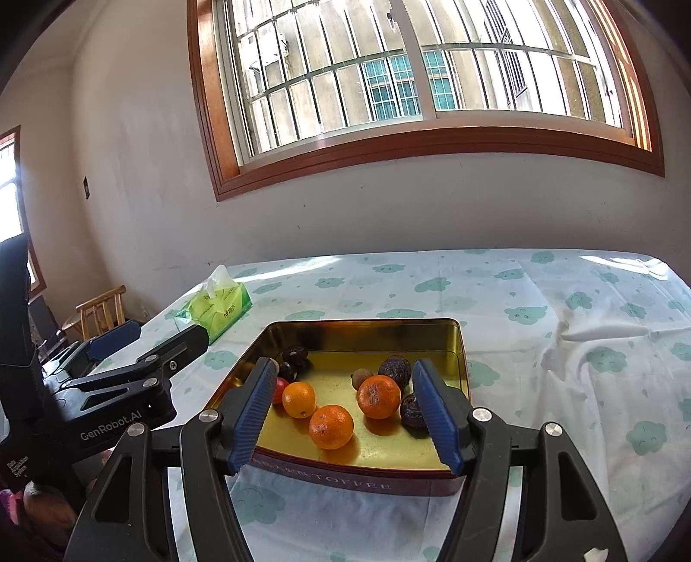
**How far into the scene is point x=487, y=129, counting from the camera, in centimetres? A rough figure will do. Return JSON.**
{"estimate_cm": 47}

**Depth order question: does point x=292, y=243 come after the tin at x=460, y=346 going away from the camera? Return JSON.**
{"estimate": true}

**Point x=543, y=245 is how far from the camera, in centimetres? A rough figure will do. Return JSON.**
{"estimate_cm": 55}

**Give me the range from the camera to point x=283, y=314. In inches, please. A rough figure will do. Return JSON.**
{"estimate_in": 18}

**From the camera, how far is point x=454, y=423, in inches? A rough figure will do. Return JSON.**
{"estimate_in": 3}

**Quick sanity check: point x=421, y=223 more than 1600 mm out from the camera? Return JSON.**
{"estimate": false}

